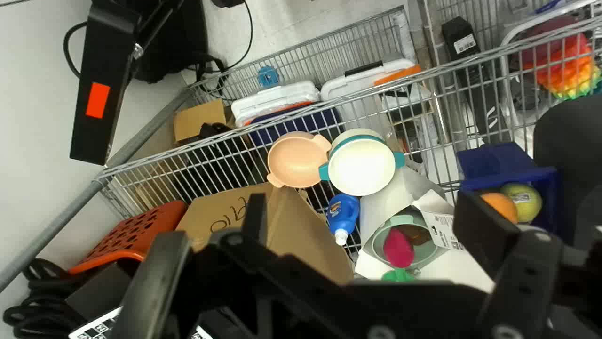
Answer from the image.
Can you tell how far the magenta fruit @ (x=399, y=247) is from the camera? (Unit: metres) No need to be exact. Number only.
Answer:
0.65
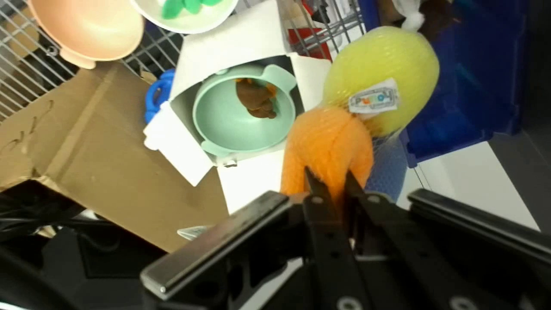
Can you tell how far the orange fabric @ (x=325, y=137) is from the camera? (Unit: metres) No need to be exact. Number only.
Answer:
0.16
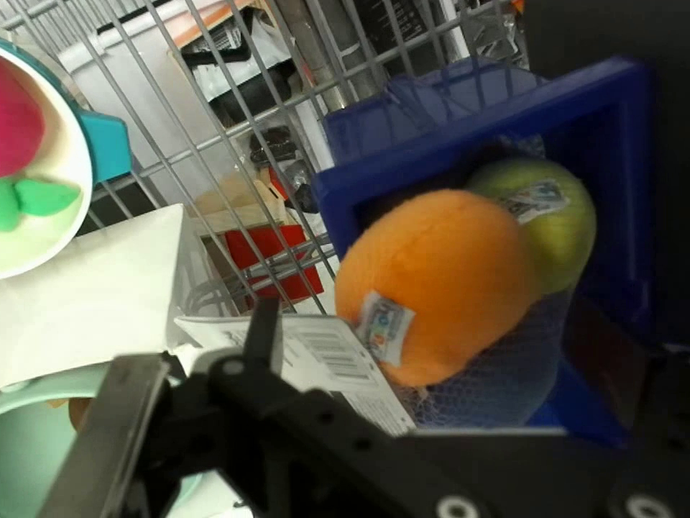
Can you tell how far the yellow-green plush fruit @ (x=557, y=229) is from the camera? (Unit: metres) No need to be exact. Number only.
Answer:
0.19
